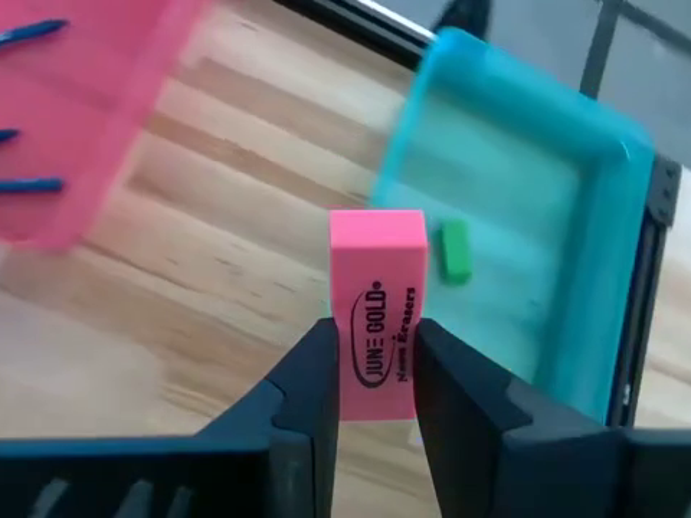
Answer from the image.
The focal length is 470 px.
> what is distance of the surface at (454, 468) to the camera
3.0 inches.
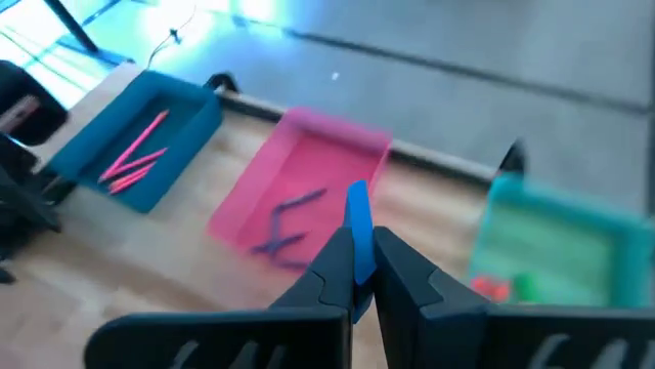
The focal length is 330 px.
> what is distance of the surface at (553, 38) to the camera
79.4 inches.
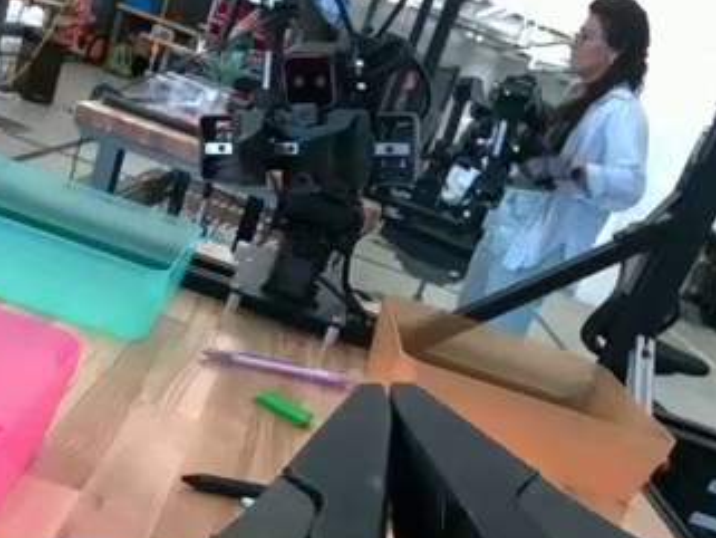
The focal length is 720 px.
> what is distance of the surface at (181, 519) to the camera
15.5 inches.
